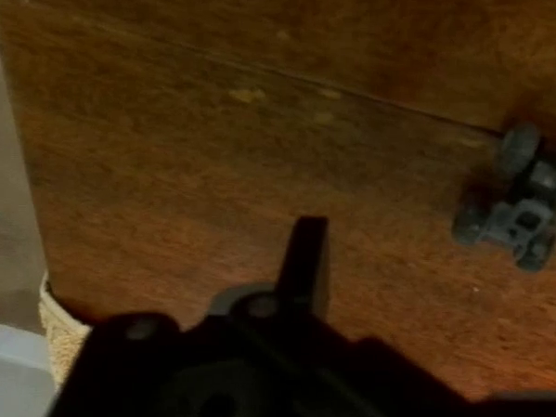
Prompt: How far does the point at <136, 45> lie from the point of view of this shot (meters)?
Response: Maybe 0.181 meters.

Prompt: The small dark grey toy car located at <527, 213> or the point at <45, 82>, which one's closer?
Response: I'd say the small dark grey toy car located at <527, 213>.

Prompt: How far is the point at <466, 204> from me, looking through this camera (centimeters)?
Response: Roughly 17.1 centimeters from the viewpoint.

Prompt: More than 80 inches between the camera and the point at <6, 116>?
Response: No

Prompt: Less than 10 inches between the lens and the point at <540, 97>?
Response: Yes

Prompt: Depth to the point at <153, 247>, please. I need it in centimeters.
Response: About 23.4 centimeters from the camera.

